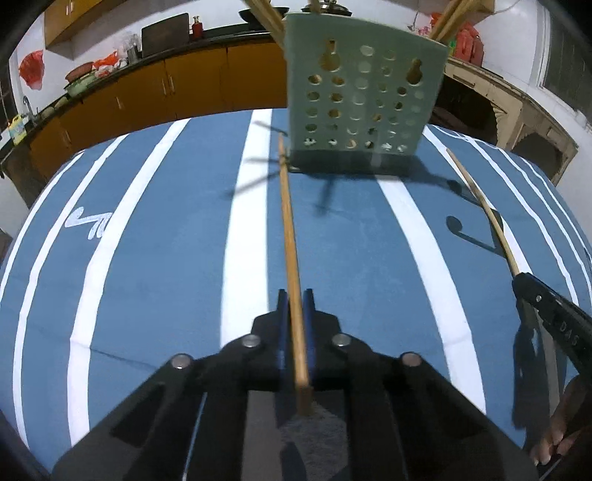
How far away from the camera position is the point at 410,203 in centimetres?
18.2

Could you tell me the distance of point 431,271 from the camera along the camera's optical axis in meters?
0.140

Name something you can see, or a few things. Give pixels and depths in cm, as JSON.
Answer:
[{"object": "tabletop", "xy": [167, 259], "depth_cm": 14.3}, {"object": "pale green perforated utensil holder", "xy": [365, 106], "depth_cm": 15.2}]

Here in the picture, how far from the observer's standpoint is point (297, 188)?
7.42 inches

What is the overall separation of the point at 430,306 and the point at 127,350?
19.6cm

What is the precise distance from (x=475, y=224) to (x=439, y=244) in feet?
0.220

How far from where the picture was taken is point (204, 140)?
24.7 centimetres

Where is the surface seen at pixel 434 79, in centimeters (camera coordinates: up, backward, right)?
(13.2, -12.3, 11.3)

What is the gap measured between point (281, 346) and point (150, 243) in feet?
0.442

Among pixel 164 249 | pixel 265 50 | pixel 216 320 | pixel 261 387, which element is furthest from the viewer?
pixel 265 50

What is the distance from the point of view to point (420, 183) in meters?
0.202

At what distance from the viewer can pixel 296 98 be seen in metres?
0.149

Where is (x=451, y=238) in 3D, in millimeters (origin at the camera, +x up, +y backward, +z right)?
(3, -160, 133)

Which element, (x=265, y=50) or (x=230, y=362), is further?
(x=265, y=50)

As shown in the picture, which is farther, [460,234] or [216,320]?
[460,234]

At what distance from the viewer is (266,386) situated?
0.064m

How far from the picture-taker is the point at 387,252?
15.0 cm

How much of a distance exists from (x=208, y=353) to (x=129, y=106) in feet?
5.371
